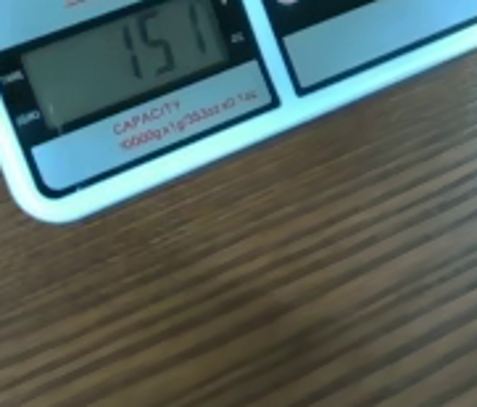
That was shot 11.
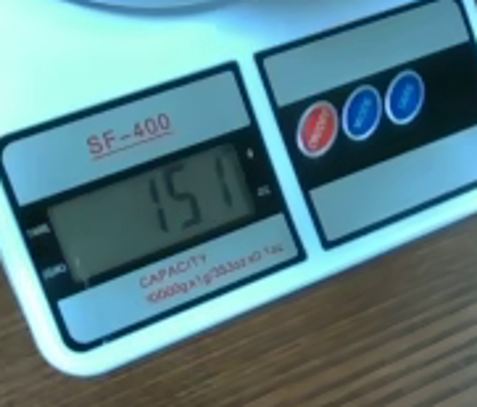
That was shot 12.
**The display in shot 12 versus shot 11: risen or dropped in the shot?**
dropped

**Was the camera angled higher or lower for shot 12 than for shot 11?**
higher

